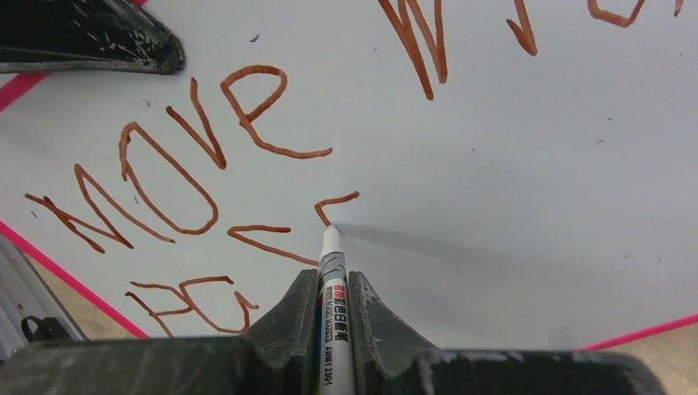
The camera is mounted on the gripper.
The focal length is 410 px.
**Checking: how far is the point at (452, 138) from my camera right now?**
Maybe 16.8 cm.

**Find which of the point at (609, 127) and the point at (571, 261) lies farther from the camera.**
That's the point at (571, 261).

**Tell me whether the point at (569, 299) is closer to the camera than the point at (104, 190). True or false?**
false

**Measure how far the point at (609, 127) and the point at (678, 246) are from each other.**
My estimate is 8.3 cm.

**At what distance from the camera does the point at (153, 74) appear?**
Approximately 15.4 cm.

**How far back from the lens is the point at (678, 246)?**
Maybe 19.7 cm.

**Determine the distance from the point at (153, 74) to the point at (569, 299).**
Approximately 22.8 cm.

